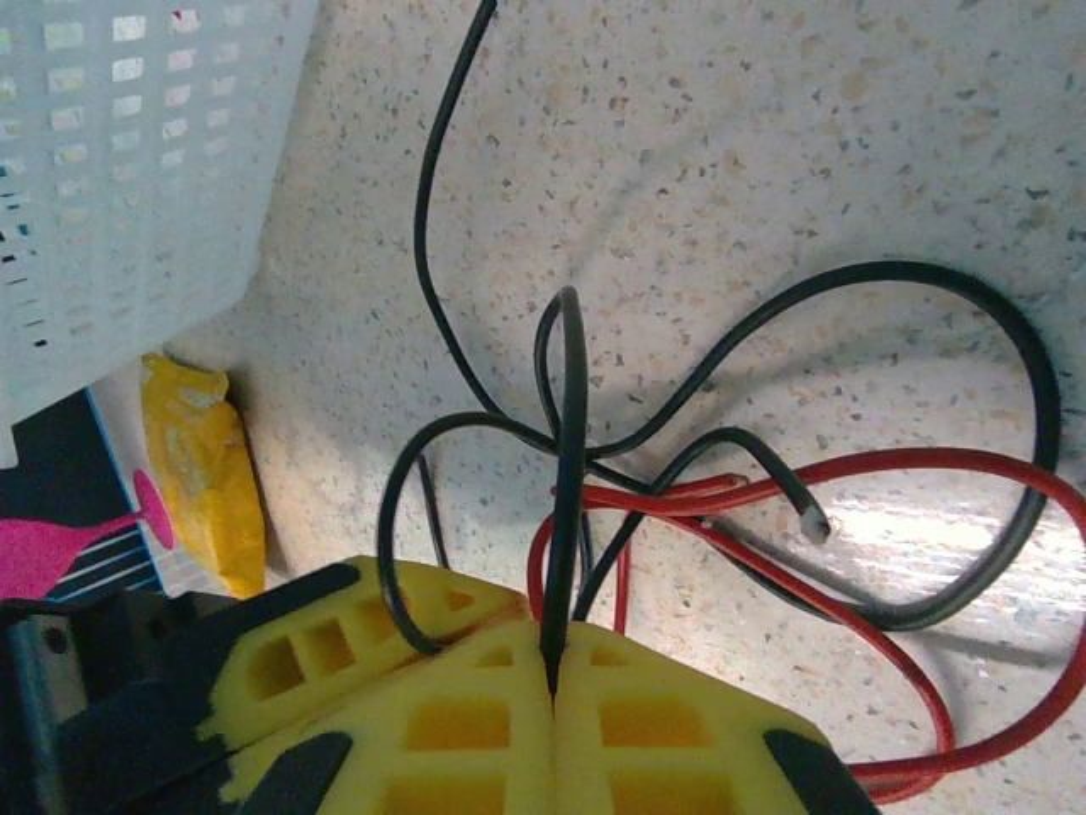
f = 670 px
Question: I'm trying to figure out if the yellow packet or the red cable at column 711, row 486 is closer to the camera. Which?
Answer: Should be the red cable.

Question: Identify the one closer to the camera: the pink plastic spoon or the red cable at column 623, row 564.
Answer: The closer one is the red cable.

